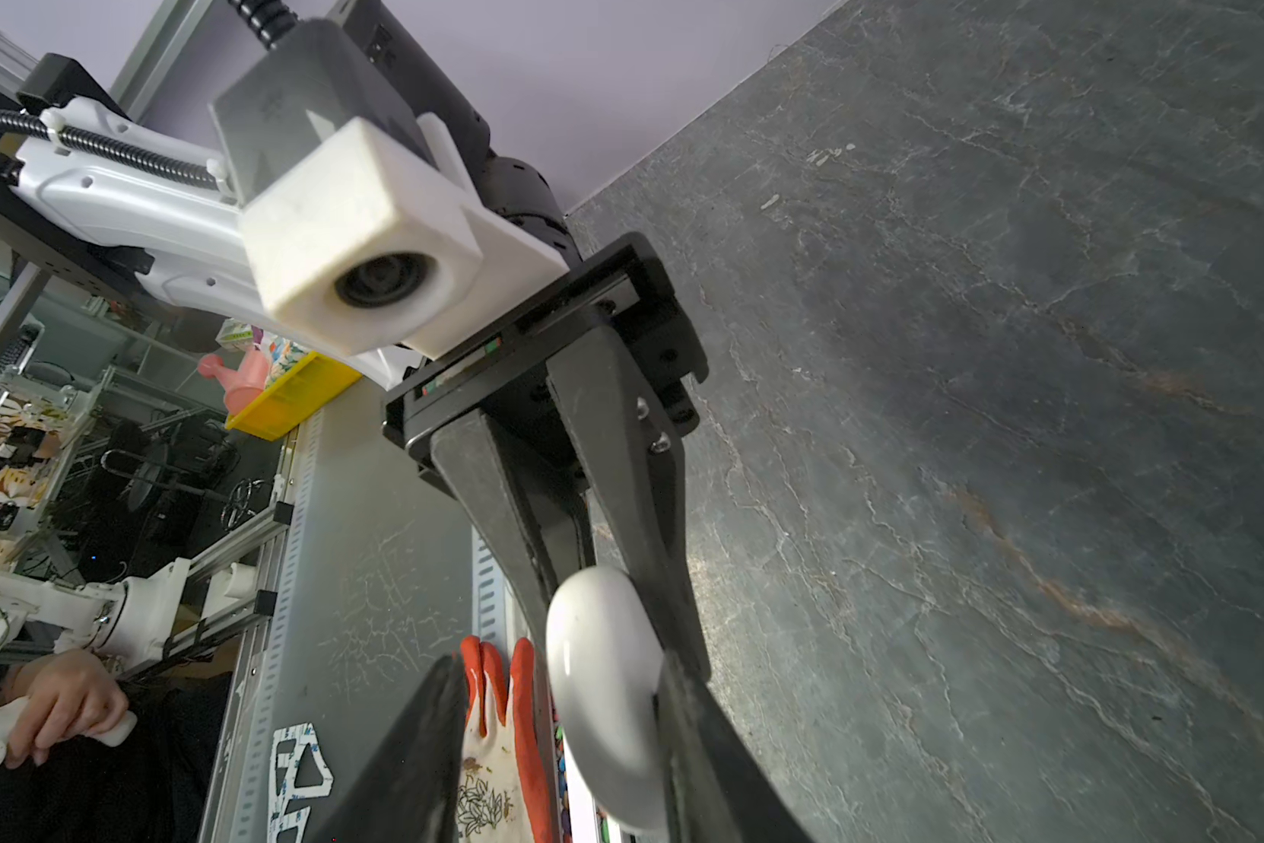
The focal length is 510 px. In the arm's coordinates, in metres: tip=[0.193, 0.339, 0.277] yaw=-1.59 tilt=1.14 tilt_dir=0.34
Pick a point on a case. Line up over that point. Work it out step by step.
Case: pixel (601, 688)
Going straight down, the gripper lands at: (575, 687)
Error right in the picture ≈ 0.006 m
Error up in the picture ≈ 0.000 m
Picture right, in the arm's axes = (cos(yaw), sin(yaw)) = (cos(-1.59), sin(-1.59)) = (-0.019, -1.000)
Picture up, in the arm's axes = (-sin(yaw), cos(yaw)) = (1.000, -0.019)
Move = error right × picture right + error up × picture up = 0.006 × (-0.019, -1.000) + 0.000 × (1.000, -0.019) = (0.000, -0.006) m
Goal = tip + move = (0.193, 0.339) + (0.000, -0.006) = (0.193, 0.333) m
Length of the move = √(0.000² + (-0.006)²) = 0.006 m
Already lined up (within 0.02 m)? 0.006 < 0.02, so yes
